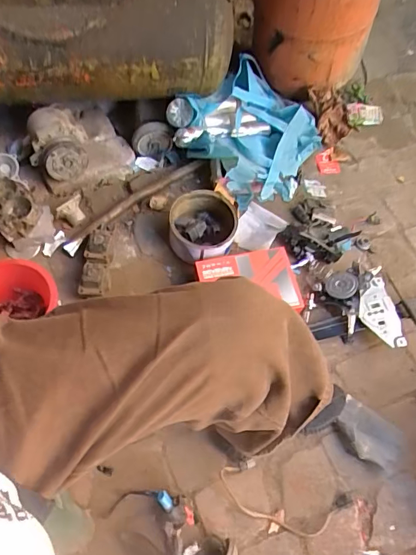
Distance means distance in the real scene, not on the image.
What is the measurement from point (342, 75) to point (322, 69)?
0.090 meters

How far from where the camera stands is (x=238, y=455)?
81.7cm

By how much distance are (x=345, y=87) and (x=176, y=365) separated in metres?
1.240

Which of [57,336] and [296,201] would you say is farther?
[296,201]

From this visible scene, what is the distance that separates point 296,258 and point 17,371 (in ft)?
2.489

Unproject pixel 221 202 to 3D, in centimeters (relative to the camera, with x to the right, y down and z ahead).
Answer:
(3.3, -17.6, 102.4)

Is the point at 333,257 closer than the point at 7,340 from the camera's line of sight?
No

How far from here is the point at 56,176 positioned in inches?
38.76

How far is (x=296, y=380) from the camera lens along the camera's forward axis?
2.223 feet

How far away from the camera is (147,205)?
1.056m

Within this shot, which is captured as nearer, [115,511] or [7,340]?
[7,340]

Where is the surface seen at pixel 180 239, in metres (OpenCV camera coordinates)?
(-0.060, -0.082, 0.939)

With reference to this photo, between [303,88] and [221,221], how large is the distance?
513mm

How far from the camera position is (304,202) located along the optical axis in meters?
1.118

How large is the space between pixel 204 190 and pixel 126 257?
0.237 m

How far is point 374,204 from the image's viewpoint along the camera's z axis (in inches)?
44.92

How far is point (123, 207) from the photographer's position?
104.5cm

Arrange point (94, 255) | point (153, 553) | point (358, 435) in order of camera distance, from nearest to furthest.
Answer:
point (153, 553) < point (358, 435) < point (94, 255)

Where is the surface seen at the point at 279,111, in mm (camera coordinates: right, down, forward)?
(197, -455, 1187)

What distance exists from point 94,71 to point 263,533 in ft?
3.079

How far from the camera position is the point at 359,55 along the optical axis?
49.20 inches

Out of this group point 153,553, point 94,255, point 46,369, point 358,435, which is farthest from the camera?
point 94,255

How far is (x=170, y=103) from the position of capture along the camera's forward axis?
101.5 cm
